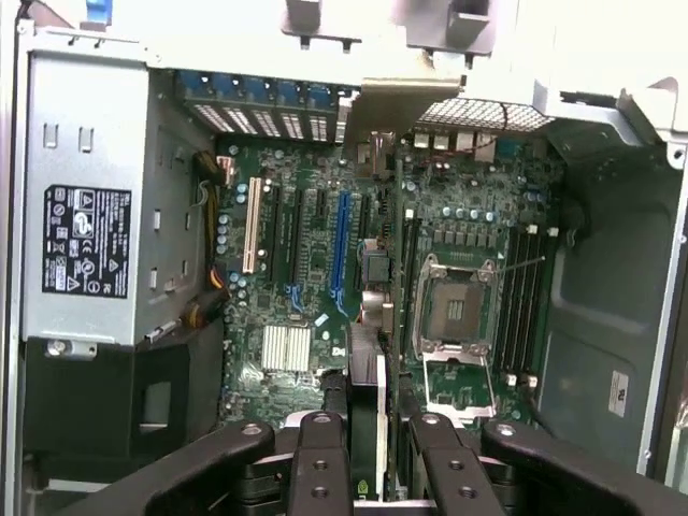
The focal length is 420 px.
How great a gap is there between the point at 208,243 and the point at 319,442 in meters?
0.318

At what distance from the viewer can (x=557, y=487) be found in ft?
0.293

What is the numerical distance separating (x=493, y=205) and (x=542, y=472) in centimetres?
34.0

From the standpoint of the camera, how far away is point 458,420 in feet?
1.174

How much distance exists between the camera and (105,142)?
244 millimetres

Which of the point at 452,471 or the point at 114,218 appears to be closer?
the point at 452,471

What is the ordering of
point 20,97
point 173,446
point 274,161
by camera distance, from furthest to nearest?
point 274,161 → point 173,446 → point 20,97

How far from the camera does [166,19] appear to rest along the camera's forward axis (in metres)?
0.394

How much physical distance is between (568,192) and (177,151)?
341 mm

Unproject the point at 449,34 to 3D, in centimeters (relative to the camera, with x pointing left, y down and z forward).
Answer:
(-10.1, -21.5, 39.6)

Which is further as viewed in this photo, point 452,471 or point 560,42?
point 560,42

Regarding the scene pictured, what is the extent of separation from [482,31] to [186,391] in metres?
0.409

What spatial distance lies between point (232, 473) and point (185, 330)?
23.9cm

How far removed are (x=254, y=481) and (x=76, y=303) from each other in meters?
0.210

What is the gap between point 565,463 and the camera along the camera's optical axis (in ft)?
0.286

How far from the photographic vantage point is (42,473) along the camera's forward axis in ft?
0.886

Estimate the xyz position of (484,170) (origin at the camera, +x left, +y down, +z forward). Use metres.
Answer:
(-0.133, -0.088, 0.398)

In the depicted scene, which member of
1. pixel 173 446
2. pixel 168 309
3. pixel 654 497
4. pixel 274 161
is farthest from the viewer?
pixel 274 161

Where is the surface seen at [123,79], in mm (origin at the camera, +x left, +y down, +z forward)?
(127, -106, 242)

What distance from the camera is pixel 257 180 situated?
37.5cm

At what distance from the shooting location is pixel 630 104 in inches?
10.08

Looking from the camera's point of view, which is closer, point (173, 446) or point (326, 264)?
point (173, 446)

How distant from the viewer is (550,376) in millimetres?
397
